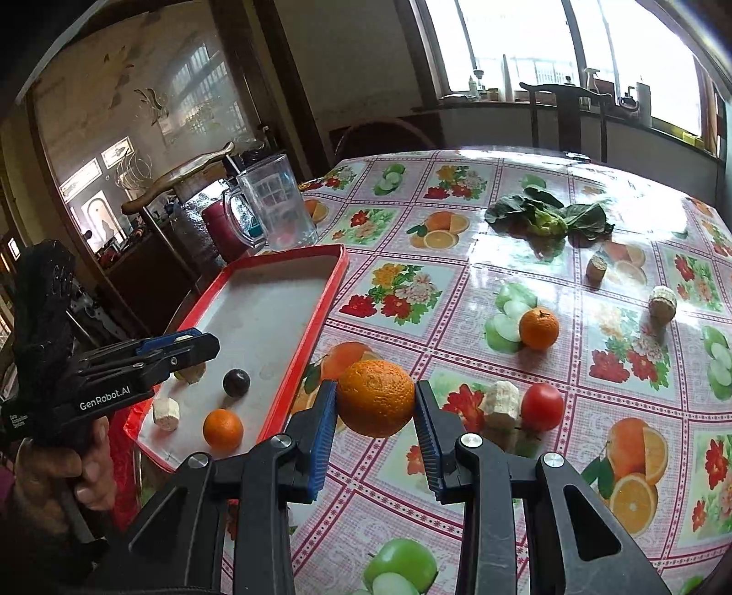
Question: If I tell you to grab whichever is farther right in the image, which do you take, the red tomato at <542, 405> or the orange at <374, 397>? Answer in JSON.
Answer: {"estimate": "the red tomato"}

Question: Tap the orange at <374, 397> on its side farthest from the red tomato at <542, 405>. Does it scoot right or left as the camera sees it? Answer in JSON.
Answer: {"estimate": "right"}

